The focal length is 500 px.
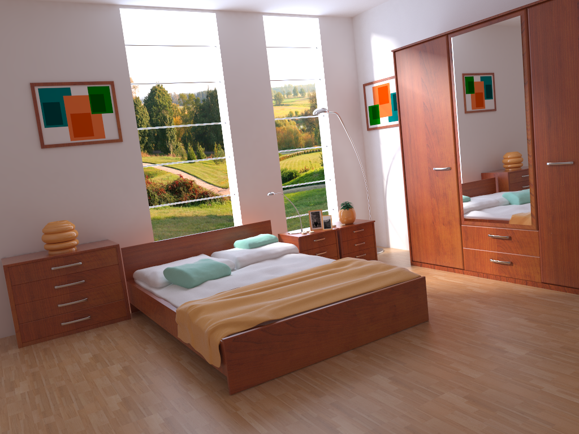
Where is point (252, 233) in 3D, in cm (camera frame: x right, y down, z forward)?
(-35, 15, 477)

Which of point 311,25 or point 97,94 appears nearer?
point 97,94

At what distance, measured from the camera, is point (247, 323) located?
2645 millimetres

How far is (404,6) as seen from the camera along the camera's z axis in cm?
492

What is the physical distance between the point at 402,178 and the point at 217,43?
7.64 ft

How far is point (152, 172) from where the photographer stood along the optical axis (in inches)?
260

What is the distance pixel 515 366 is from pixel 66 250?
3.19 meters

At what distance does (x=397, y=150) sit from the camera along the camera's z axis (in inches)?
209

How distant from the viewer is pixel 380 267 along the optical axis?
3.44 meters

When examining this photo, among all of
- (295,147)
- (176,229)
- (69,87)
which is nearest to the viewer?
(69,87)

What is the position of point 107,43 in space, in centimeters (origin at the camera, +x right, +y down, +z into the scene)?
(-154, -147, 425)

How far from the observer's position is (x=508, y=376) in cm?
241

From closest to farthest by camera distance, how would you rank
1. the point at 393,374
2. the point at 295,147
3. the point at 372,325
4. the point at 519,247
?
the point at 393,374, the point at 372,325, the point at 519,247, the point at 295,147

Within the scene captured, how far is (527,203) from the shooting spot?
11.9 feet

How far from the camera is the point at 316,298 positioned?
293 cm

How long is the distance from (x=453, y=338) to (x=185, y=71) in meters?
5.20

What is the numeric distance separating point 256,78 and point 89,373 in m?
3.18

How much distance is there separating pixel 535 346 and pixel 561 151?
1409 millimetres

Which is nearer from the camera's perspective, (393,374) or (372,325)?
(393,374)

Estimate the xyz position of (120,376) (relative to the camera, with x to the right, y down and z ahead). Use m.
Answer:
(-0.99, 0.93, 2.94)

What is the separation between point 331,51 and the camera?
5.46m

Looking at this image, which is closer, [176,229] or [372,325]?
[372,325]

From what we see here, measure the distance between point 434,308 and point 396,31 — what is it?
9.75ft
